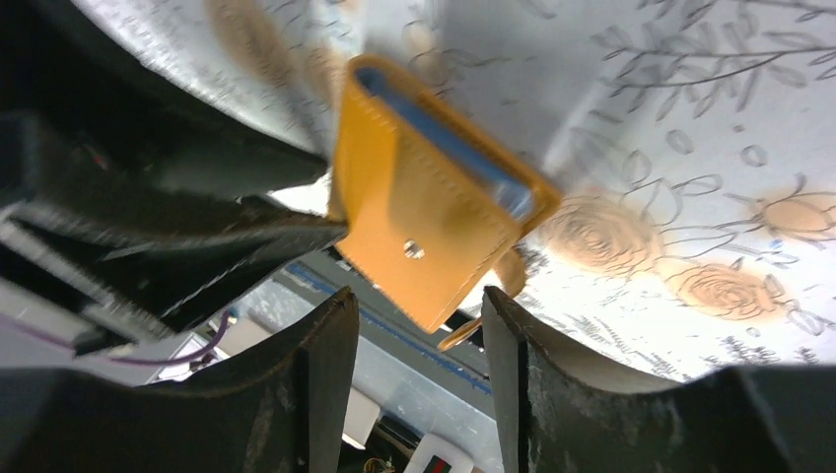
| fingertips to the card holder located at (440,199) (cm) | 3.7 |
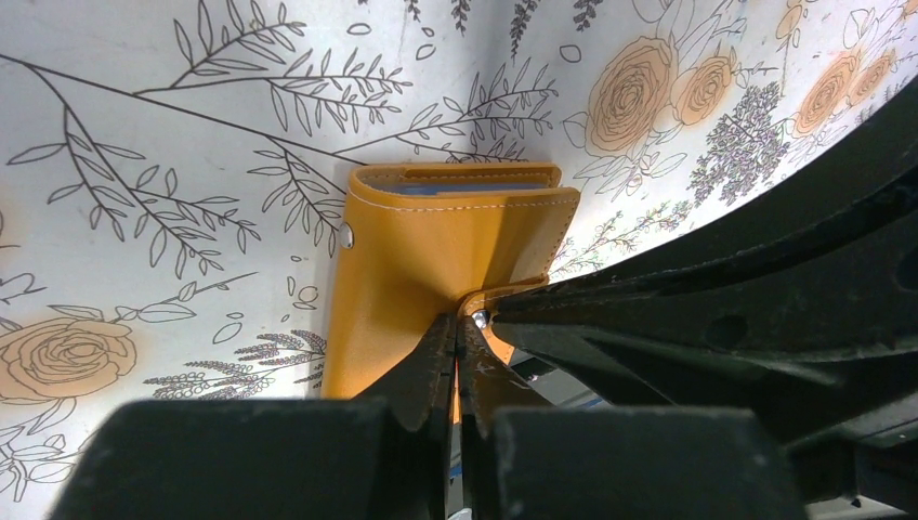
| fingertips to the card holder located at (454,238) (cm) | 3.4 |
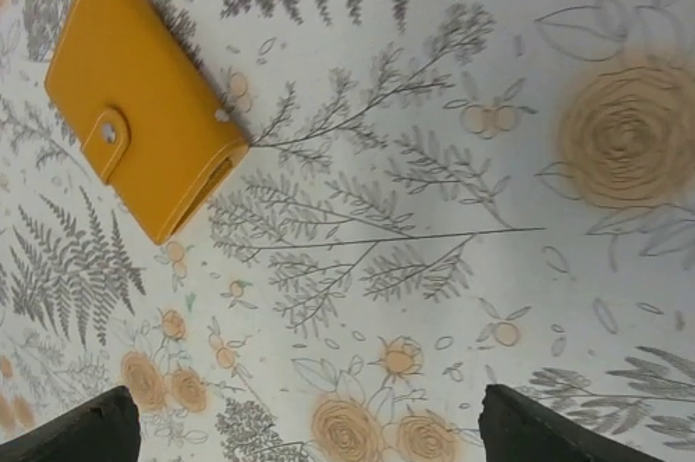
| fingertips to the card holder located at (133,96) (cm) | 18.4 |
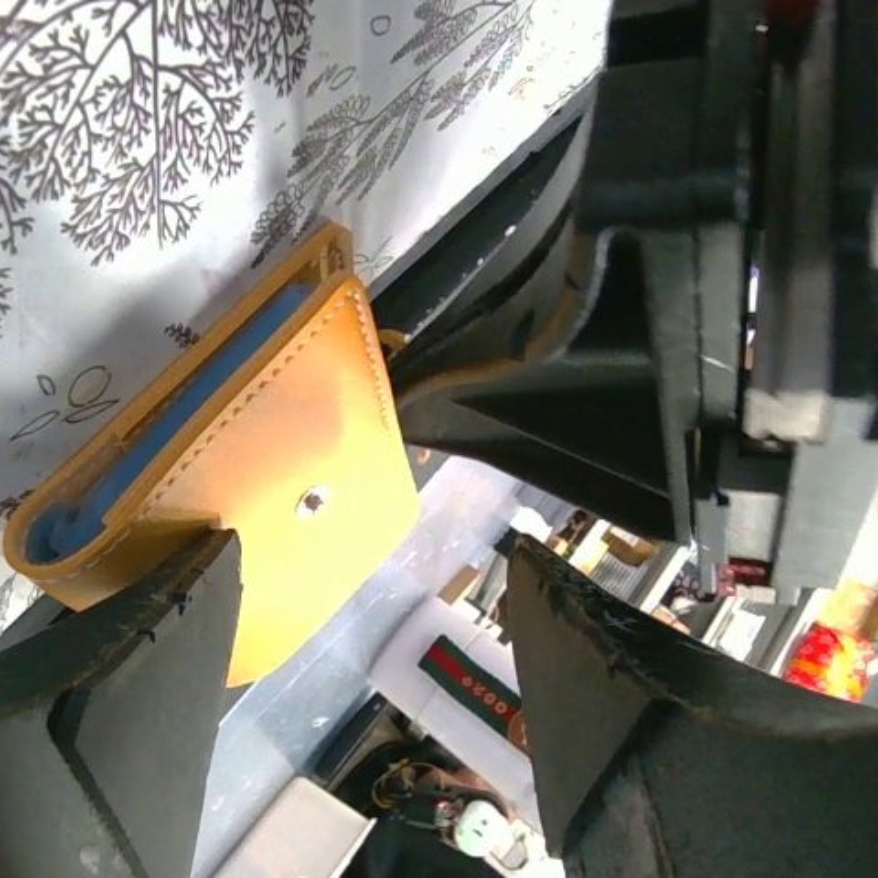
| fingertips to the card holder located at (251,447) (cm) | 2.9 |
